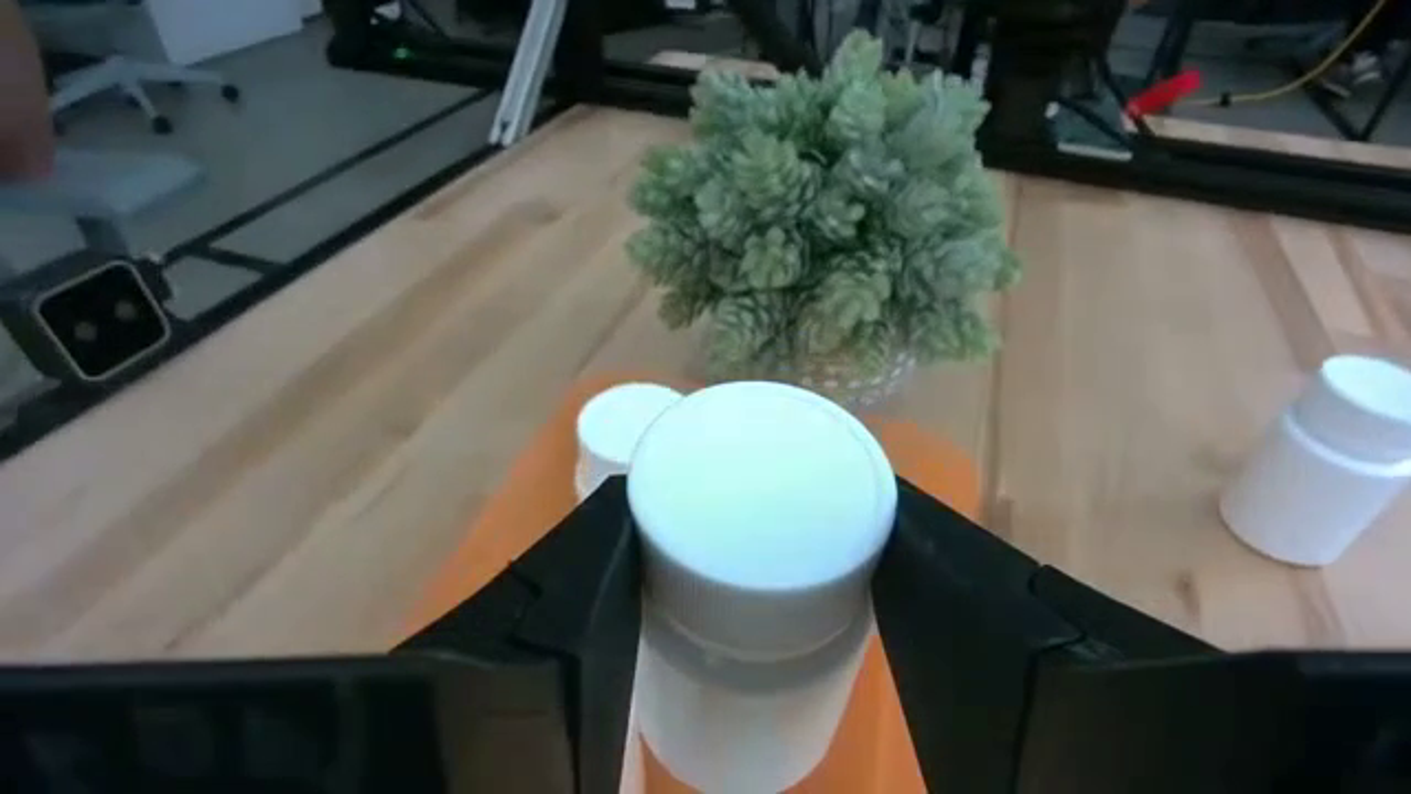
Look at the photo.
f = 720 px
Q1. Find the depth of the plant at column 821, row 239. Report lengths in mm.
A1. Roughly 244 mm.

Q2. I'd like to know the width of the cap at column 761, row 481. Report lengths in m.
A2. Roughly 0.032 m.

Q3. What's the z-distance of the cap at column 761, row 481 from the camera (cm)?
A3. Roughly 9.4 cm.

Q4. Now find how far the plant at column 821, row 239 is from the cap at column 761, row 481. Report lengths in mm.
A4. Roughly 166 mm.

